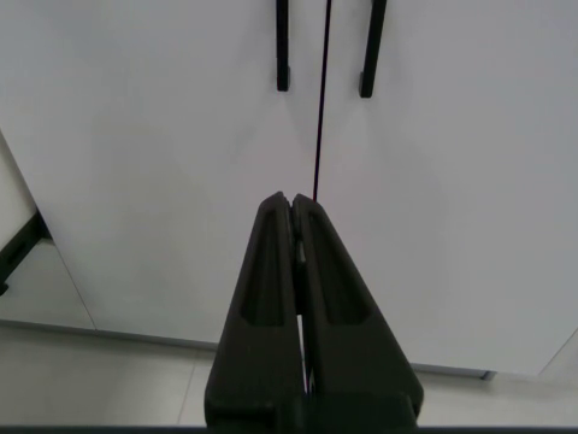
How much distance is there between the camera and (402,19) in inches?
12.95

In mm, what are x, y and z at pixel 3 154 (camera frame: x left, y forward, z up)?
(365, 479, 79)

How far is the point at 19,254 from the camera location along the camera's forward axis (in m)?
0.514

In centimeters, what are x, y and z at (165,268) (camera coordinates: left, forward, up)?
(17.8, 55.7, -7.4)

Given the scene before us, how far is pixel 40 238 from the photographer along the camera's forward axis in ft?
1.802

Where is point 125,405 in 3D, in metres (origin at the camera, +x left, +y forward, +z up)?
(0.295, 0.693, -0.341)

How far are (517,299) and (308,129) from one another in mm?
358

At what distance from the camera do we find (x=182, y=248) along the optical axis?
0.527 meters

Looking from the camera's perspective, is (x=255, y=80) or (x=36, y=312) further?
(x=36, y=312)

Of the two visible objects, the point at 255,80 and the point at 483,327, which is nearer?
the point at 255,80

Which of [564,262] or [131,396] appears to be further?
[131,396]

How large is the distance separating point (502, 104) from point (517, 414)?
588mm

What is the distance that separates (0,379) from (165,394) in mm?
331

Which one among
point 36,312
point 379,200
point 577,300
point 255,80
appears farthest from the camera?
point 36,312

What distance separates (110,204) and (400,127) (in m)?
0.360

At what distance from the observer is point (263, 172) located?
17.17 inches

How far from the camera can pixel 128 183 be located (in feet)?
1.535

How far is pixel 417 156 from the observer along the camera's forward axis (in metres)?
0.406

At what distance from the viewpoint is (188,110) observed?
0.397 meters

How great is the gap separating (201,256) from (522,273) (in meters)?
0.402

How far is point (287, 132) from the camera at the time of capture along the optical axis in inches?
15.80

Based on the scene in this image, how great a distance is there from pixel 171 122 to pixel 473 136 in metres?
0.301

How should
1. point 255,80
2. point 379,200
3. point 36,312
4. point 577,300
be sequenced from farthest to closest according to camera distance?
point 36,312 > point 577,300 > point 379,200 > point 255,80
